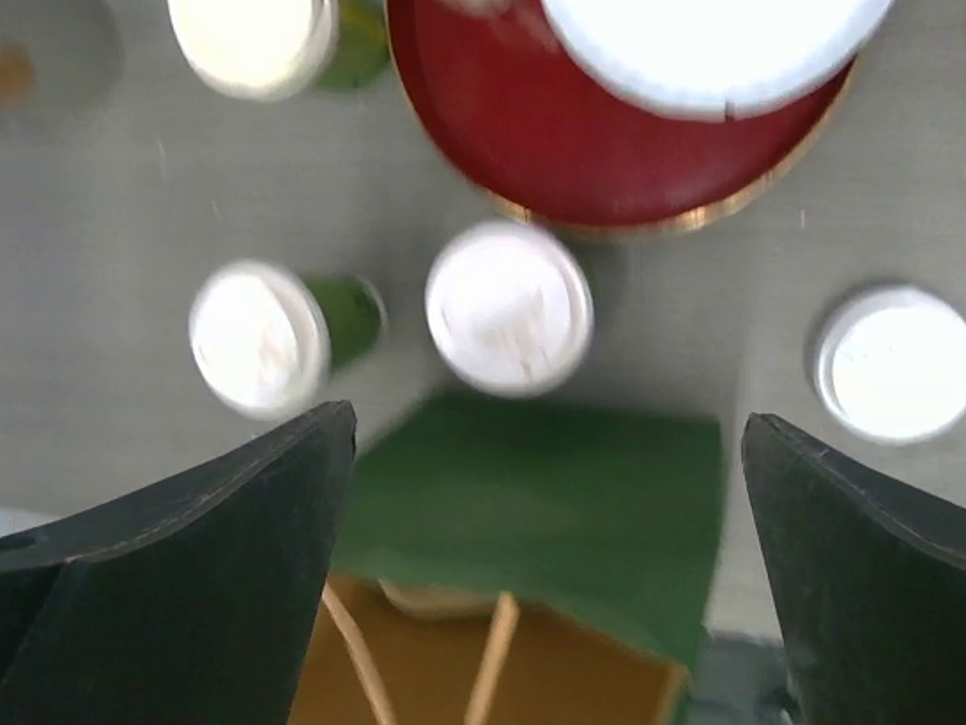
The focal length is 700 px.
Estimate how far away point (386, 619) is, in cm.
39.3
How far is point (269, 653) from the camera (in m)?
0.11
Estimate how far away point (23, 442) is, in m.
0.63
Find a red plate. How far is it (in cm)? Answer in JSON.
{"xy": [565, 156], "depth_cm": 45.7}
